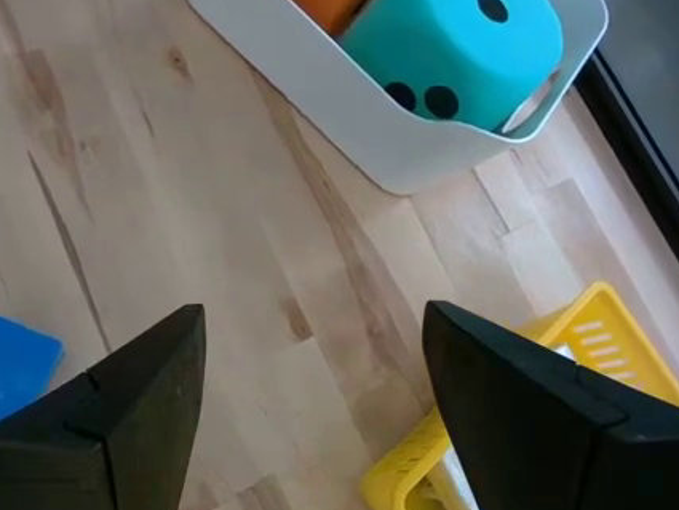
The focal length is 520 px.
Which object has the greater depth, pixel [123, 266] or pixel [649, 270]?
Pixel [649, 270] is more distant.
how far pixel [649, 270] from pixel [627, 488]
About 35.6 cm.
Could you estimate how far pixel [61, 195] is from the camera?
That's 21.2 cm.
